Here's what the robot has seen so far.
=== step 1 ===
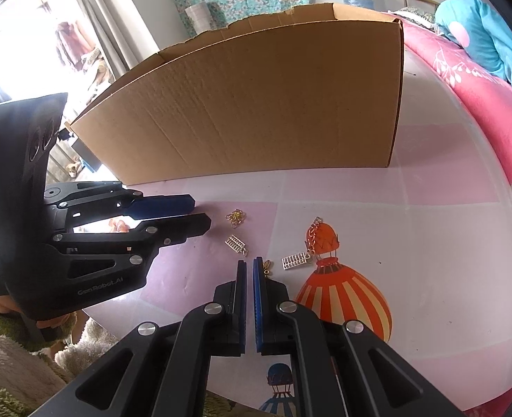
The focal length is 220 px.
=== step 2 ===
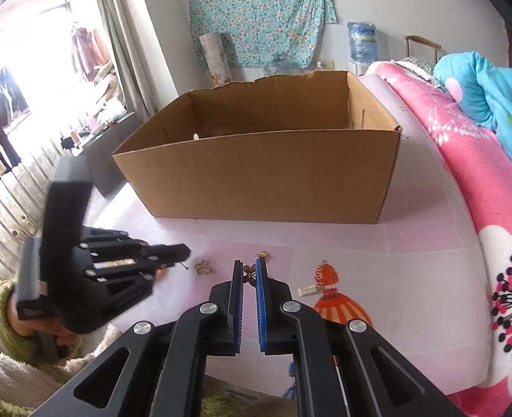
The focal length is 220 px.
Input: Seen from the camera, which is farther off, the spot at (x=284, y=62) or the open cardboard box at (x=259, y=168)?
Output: The spot at (x=284, y=62)
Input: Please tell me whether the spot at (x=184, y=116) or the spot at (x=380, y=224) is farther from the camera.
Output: The spot at (x=184, y=116)
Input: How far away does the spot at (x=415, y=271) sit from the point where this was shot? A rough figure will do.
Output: 157 mm
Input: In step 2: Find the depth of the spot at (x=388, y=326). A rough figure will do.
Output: 133 mm
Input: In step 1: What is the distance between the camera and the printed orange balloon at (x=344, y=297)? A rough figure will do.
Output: 107 mm
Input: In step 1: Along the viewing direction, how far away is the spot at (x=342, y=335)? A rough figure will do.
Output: 61 mm
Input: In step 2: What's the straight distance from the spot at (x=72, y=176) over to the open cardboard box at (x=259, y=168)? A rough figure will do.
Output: 142 mm
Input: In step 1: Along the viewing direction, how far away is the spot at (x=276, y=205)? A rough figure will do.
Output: 157 mm
